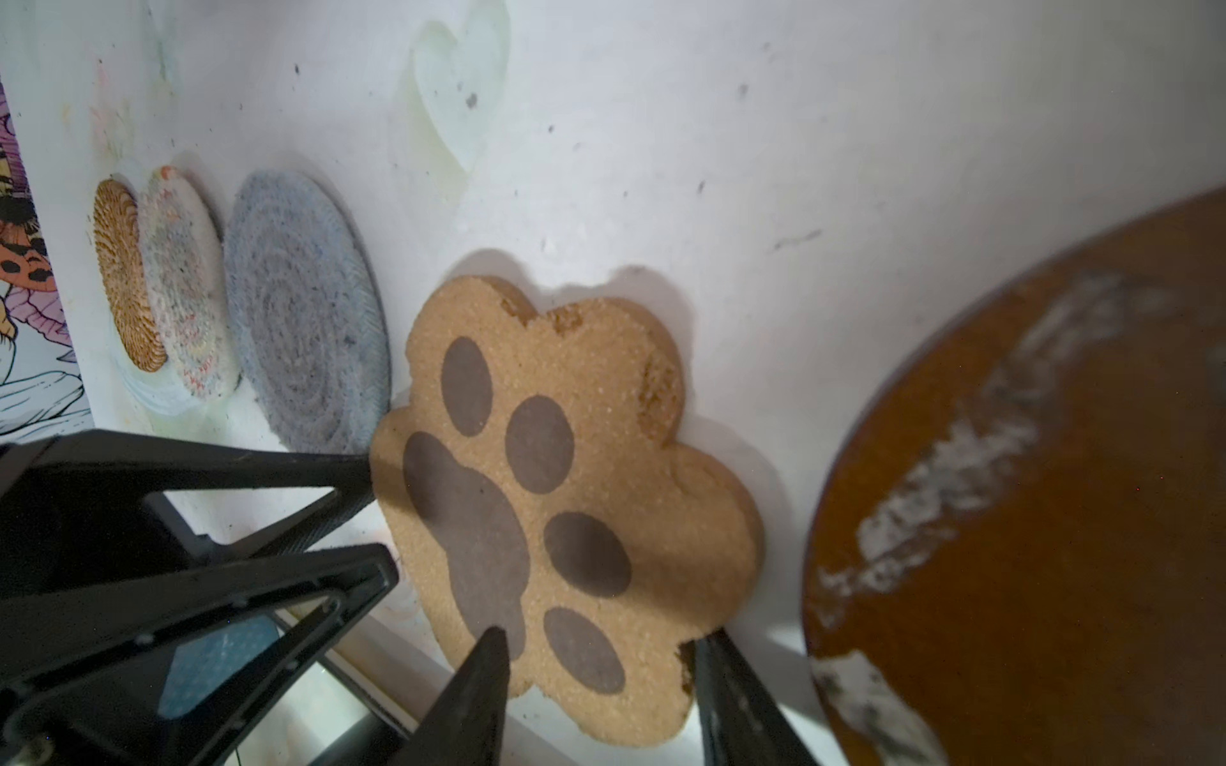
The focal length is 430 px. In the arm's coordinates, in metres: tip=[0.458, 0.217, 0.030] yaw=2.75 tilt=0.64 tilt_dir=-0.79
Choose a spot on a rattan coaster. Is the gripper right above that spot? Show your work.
Rattan coaster: at (122, 279)
Spot straight below the gripper: (616, 627)
Offset right in the image ≈ -0.365 m
Offset up in the image ≈ 0.082 m
Image right, in the arm's axes = (cos(yaw), sin(yaw)) = (cos(2.75), sin(2.75)) = (-0.924, 0.382)
Image up, in the arm's axes = (-sin(yaw), cos(yaw)) = (-0.382, -0.924)
Move = offset right · image right + offset up · image up = -0.365 · (-0.924, 0.382) + 0.082 · (-0.382, -0.924) = (0.306, -0.215) m
New position = tip + move = (0.458, 0.217) + (0.306, -0.215) = (0.764, 0.002) m
Length of the move = √(0.306² + (-0.215)²) = 0.374 m
Lined up (within 0.02 m)? 0.374 ≥ 0.02, so no
